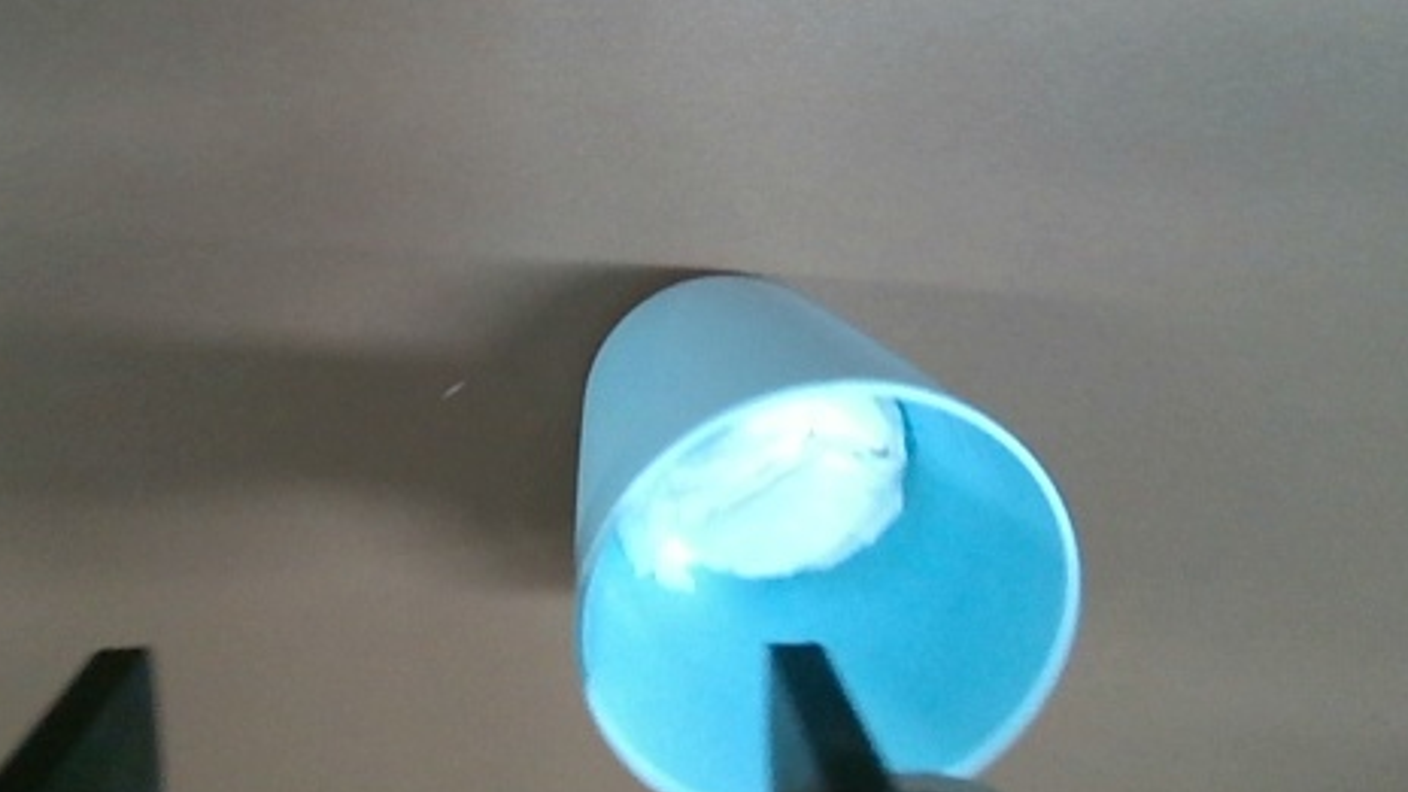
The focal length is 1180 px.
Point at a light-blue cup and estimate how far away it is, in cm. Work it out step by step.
Position in the image: (948, 611)
Edges: (578, 552), (1075, 552)
Span in the image = 1075 − 578 = 497 px
Actual span ≈ 7.9 cm
Depth = focal length × actual span ÷ span in the image = 1180 × 7.9 ÷ 497 = 18.8 cm
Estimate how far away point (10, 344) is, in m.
0.23
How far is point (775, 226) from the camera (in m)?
0.24
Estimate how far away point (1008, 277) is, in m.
0.24
